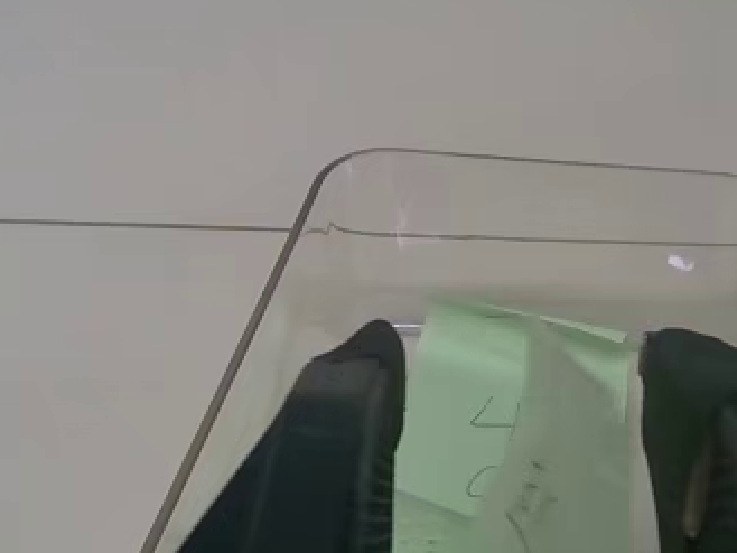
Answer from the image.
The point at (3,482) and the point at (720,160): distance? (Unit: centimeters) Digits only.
22.9
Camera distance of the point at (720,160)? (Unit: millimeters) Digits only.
281
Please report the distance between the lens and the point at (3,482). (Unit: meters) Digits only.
0.219
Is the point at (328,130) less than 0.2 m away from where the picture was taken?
no
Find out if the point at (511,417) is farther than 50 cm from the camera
no
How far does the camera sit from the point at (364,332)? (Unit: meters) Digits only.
0.108
